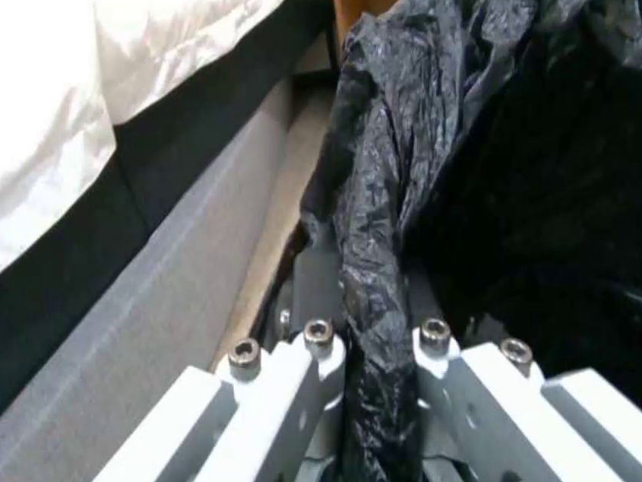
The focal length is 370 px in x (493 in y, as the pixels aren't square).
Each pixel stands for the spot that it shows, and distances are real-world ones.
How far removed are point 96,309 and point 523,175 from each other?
44.8cm

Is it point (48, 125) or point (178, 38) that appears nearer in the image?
point (48, 125)

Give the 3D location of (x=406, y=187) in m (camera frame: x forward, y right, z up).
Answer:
(0.113, 0.026, 0.012)

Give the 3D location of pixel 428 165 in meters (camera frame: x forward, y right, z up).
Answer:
(0.115, 0.033, 0.017)

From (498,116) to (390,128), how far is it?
5.2cm

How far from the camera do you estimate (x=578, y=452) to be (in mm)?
62

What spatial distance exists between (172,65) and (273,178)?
1.408 ft

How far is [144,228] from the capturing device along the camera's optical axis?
0.500 m

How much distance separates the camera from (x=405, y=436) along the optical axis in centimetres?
9.0

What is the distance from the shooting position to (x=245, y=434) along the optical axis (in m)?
0.069

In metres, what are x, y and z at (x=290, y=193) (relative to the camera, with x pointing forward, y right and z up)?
(0.914, -0.075, 0.087)

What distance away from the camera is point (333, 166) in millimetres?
131

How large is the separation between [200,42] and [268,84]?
29.5 centimetres

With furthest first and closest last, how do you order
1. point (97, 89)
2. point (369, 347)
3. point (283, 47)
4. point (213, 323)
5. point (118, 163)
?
1. point (283, 47)
2. point (213, 323)
3. point (118, 163)
4. point (97, 89)
5. point (369, 347)

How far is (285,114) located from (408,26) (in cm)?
102.8

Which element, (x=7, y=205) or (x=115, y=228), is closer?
(x=7, y=205)

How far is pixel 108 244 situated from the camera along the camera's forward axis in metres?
0.442

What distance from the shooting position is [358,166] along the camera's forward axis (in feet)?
0.369

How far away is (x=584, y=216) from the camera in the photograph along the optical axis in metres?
0.160

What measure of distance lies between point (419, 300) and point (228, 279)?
57.3 centimetres

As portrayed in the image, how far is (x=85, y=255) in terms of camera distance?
0.412 meters

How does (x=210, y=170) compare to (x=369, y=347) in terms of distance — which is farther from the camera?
(x=210, y=170)

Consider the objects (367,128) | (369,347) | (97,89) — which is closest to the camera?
(369,347)
